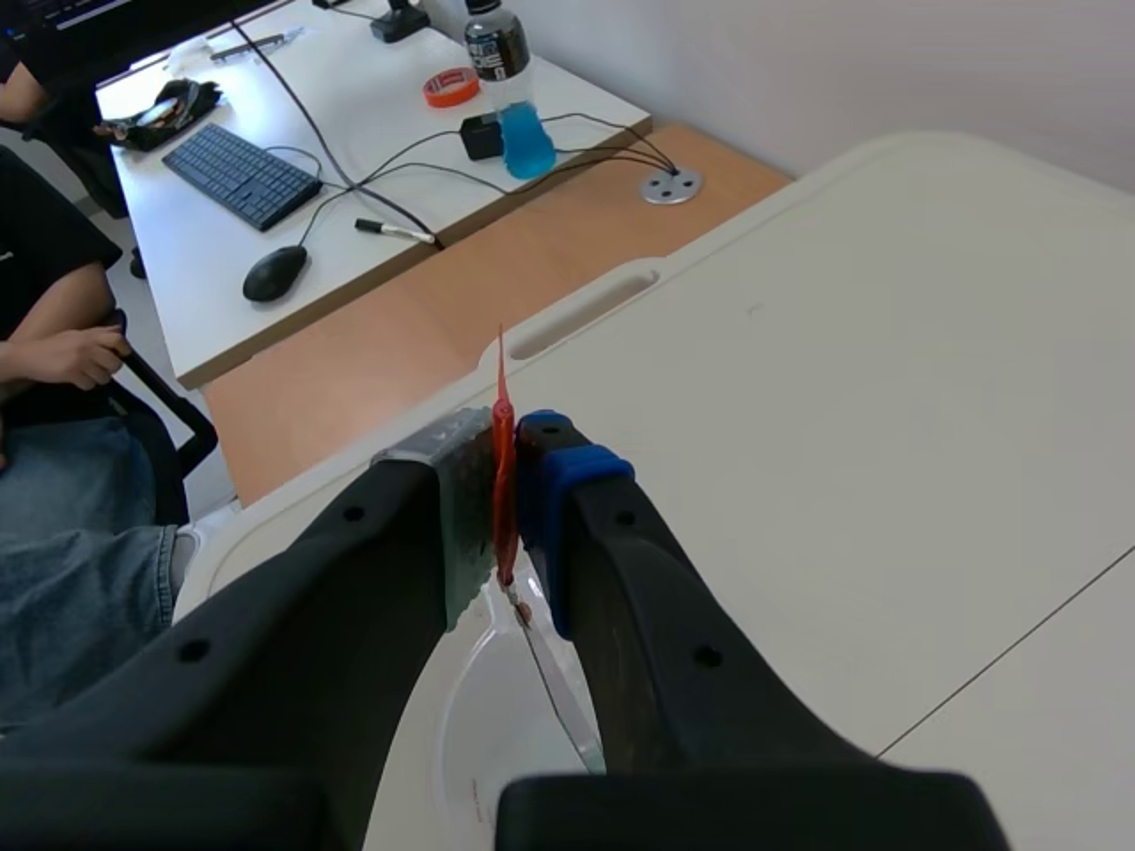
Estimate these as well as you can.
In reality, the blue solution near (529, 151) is 60 millimetres wide.
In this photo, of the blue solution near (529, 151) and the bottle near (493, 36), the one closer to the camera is the bottle.
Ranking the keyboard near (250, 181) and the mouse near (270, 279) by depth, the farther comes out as the keyboard.
